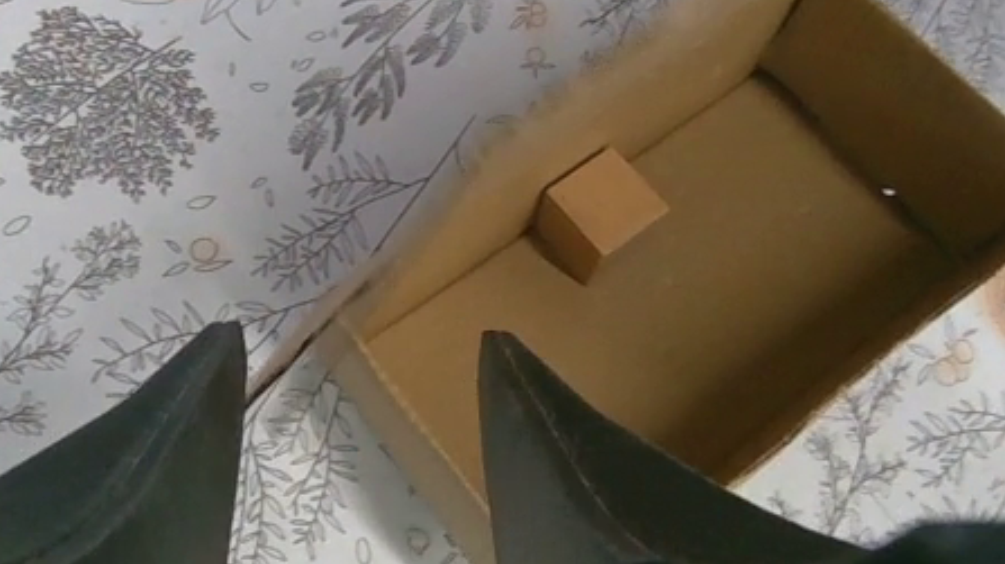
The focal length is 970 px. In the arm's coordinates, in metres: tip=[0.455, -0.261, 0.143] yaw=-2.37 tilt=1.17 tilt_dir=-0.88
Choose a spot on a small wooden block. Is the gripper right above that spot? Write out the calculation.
Small wooden block: pixel (603, 203)
Where the gripper would land: (281, 420)
Gap right in the image ≈ 0.085 m
Gap up in the image ≈ 0.059 m
Image right, in the arm's axes = (cos(yaw), sin(yaw)) = (cos(-2.37), sin(-2.37)) = (-0.717, -0.697)
Image up, in the arm's axes = (-sin(yaw), cos(yaw)) = (0.697, -0.717)
Move = gap right × image right + gap up × image up = 0.085 × (-0.717, -0.697) + 0.059 × (0.697, -0.717) = (-0.020, -0.102) m
New position = tip + move = (0.455, -0.261) + (-0.020, -0.102) = (0.435, -0.363) m
Length of the move = √((-0.020)² + (-0.102)²) = 0.104 m
Lined up (within 0.02 m)? 0.104 ≥ 0.02, so no
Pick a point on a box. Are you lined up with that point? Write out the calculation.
Box: pixel (855, 189)
Where the gripper would land: (281, 420)
Gap right in the image ≈ 0.182 m
Gap up in the image ≈ 0.075 m
Image right, in the arm's axes = (cos(yaw), sin(yaw)) = (cos(-2.37), sin(-2.37)) = (-0.717, -0.697)
Image up, in the arm's axes = (-sin(yaw), cos(yaw)) = (0.697, -0.717)
Move = gap right × image right + gap up × image up = 0.182 × (-0.717, -0.697) + 0.075 × (0.697, -0.717) = (-0.078, -0.181) m
New position = tip + move = (0.455, -0.261) + (-0.078, -0.181) = (0.377, -0.442) m
Length of the move = √((-0.078)² + (-0.181)²) = 0.197 m
Lined up (within 0.02 m)? 0.197 ≥ 0.02, so no
